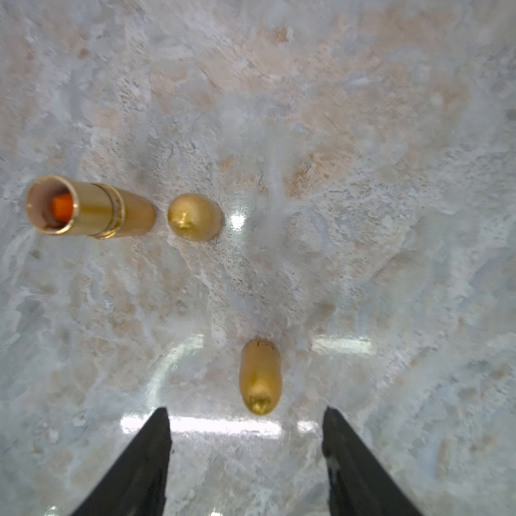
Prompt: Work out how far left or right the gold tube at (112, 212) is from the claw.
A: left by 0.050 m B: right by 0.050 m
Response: A

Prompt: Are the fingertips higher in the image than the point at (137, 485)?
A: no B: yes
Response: B

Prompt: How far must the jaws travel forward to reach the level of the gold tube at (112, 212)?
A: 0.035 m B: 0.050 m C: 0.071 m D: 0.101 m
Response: A

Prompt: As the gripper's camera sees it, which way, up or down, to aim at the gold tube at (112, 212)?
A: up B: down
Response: A

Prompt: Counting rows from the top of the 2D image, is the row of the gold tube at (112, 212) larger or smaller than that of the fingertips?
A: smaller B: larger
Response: A

